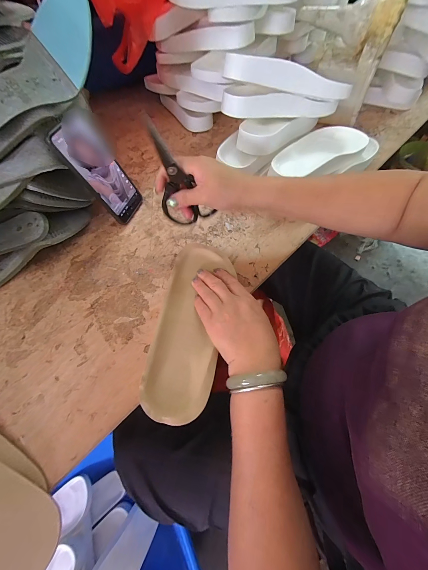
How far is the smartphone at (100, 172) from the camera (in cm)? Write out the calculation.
Edges: (61, 118), (134, 216)
Real size across the line of sight: about 20.4 cm
Size in the image = sqrt((134 - 61)^2 + (216 - 118)^2) = 122 px
Focal length: about 240 px
Distance from the camera = focal length * real size / size in the image = 240 * 20.4 / 122 = 40.1 cm
